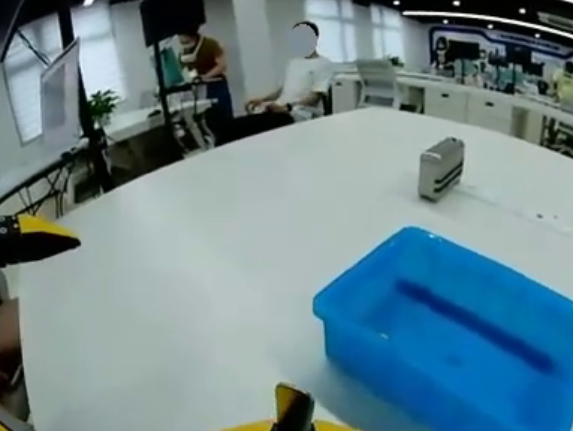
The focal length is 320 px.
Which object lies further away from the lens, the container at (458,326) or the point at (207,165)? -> the point at (207,165)
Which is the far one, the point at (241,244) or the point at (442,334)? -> the point at (241,244)
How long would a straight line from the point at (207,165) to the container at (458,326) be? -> 54.4 centimetres
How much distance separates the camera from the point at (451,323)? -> 20.9 centimetres
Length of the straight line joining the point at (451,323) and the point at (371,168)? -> 35.1 centimetres
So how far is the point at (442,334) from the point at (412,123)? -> 76.4 centimetres
